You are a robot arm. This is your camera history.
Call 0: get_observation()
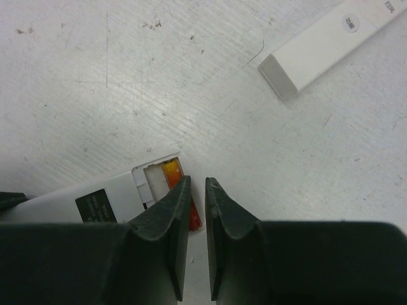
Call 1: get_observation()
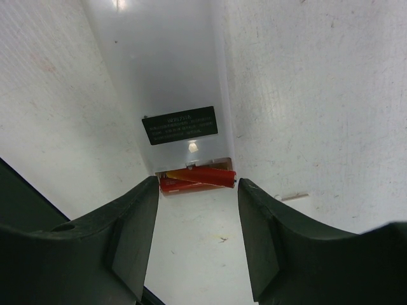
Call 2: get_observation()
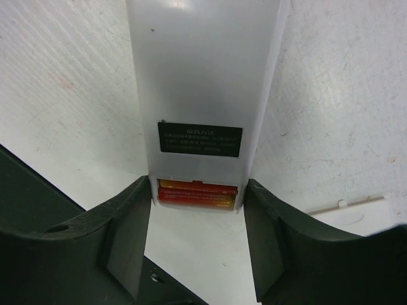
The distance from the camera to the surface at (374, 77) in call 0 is 0.181 meters.
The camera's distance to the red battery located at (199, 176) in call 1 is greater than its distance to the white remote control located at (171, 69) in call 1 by 0.038 meters.
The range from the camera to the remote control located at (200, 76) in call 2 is 0.097 meters.
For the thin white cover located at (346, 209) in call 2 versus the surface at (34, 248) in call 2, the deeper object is the thin white cover located at (346, 209) in call 2.
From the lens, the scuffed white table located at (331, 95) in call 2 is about 0.115 meters away.
